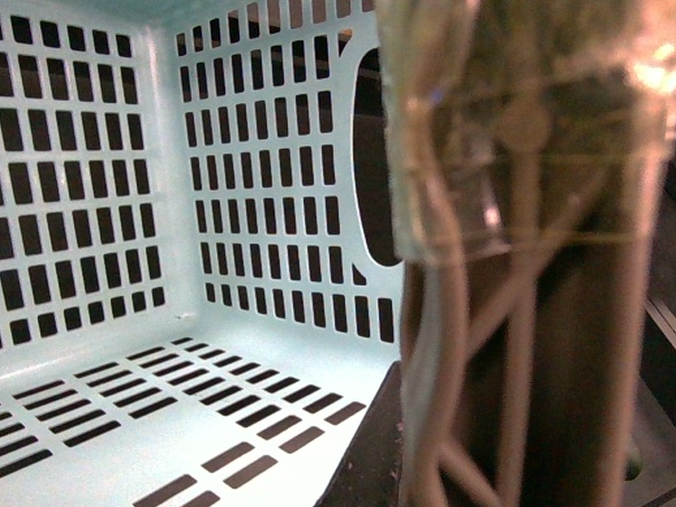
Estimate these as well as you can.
The point at (x=11, y=200) is how far from the camera?
28.5 cm.
Nearer to camera: the point at (x=74, y=123), or the point at (x=116, y=484)?
The point at (x=116, y=484).
From the camera, how far is the point at (x=102, y=458)?
23.1 cm.
Not the pixel distance, the real one: how far is the point at (x=348, y=198) from the point at (x=116, y=484)?
17.1 cm.
Work out how far the point at (x=305, y=343) is from the camera's viewpoint.
31.1 cm.
From this vantage point, how far off is the point at (x=348, y=198)?
28.0 cm.
Depth reading at the point at (x=34, y=309)?
29.5 cm.
